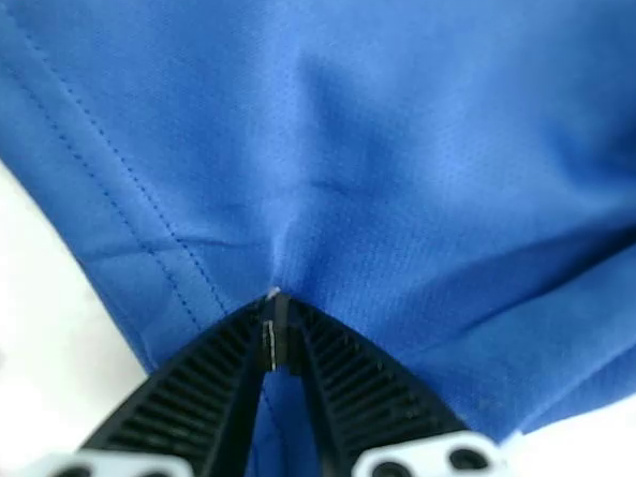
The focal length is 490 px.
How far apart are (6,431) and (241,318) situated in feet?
0.254

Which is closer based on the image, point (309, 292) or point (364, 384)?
point (364, 384)

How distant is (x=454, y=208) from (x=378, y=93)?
0.035 meters

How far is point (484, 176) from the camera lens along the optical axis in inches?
4.82

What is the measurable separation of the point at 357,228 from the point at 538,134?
5.0 cm

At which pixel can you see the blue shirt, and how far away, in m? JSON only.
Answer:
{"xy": [402, 152], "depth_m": 0.119}

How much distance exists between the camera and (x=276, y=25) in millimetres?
108

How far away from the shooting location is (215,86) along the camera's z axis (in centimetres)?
11.3

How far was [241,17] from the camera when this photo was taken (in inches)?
4.21

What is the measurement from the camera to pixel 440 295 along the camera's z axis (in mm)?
134

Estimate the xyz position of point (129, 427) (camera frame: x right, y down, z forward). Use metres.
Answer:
(-0.032, 0.032, 0.084)

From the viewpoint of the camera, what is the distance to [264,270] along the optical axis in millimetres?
128

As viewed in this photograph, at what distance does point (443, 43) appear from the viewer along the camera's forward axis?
11.3 cm

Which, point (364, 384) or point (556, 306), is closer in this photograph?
point (364, 384)

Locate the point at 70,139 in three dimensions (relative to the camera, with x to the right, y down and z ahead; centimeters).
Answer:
(-5.8, -2.3, 11.3)

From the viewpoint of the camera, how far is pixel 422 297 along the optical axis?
0.133 meters

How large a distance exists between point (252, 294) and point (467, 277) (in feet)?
0.189
